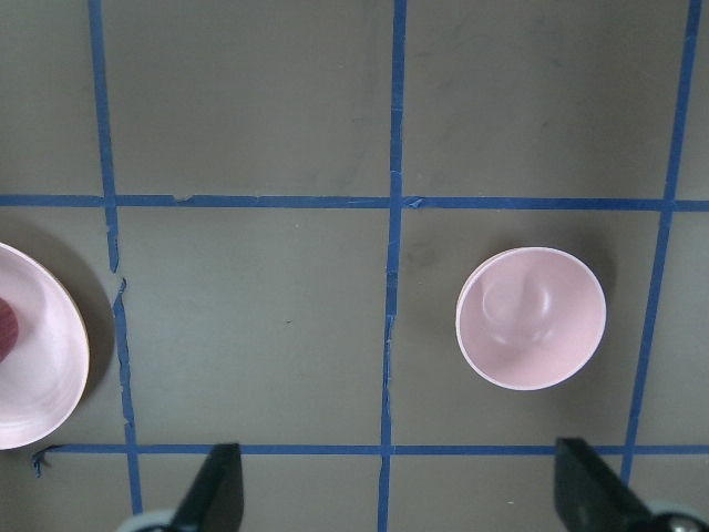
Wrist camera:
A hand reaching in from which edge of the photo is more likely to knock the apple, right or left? left
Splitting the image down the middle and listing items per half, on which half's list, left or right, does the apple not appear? right
